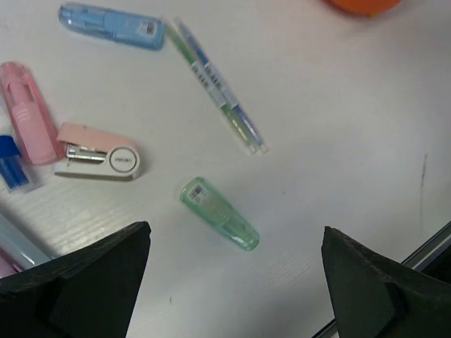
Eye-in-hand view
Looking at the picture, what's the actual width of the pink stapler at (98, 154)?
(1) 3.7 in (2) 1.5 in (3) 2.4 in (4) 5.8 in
(2)
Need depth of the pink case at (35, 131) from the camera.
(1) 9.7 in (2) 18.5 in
(1)
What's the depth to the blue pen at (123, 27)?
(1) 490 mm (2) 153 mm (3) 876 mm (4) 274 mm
(4)
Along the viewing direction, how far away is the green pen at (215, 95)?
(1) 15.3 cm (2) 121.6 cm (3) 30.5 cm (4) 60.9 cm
(3)
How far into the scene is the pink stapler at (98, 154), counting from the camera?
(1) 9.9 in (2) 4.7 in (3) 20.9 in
(1)
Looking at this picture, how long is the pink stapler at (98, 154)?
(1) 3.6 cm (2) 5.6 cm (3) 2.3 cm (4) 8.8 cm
(2)
